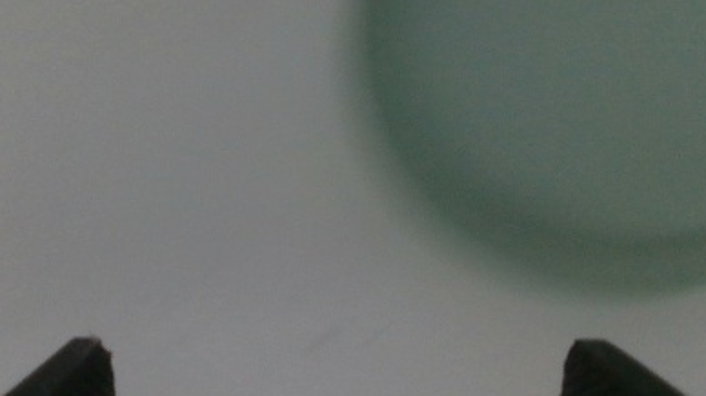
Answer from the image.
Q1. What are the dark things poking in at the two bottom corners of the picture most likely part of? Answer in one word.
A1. Gripper

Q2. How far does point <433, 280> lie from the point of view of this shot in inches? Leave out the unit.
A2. 11.3

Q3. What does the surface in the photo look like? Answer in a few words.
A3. A plain, pale grey surface.

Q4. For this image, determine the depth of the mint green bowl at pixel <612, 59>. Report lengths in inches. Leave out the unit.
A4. 11.5

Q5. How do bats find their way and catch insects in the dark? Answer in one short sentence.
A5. Many bats use echolocation, making calls and listening for the echoes.

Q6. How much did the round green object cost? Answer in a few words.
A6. Can't tell from the photo.

